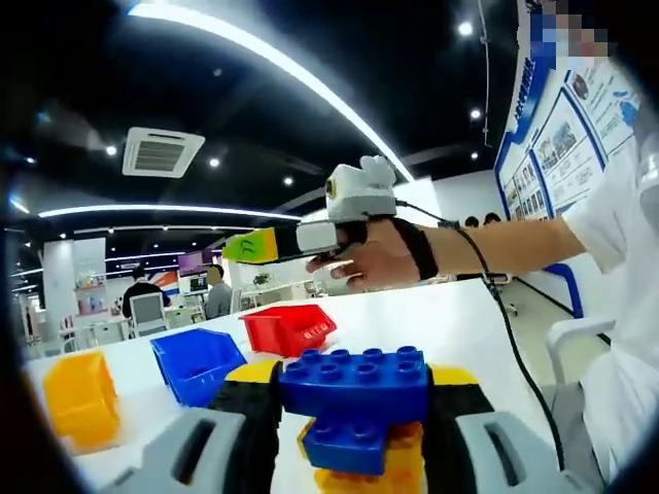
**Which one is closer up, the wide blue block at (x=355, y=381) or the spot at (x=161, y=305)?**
It looks like the wide blue block at (x=355, y=381) is nearer.

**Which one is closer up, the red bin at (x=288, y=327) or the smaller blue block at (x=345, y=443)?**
It looks like the smaller blue block is nearer.

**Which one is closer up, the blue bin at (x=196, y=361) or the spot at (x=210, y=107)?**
It looks like the blue bin at (x=196, y=361) is nearer.

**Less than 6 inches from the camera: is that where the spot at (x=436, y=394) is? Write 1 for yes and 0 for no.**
1

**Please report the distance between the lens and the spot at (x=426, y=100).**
Roughly 84.1 inches.

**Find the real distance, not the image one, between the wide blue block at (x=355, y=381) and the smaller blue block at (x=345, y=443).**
It comes to 1.1 inches.

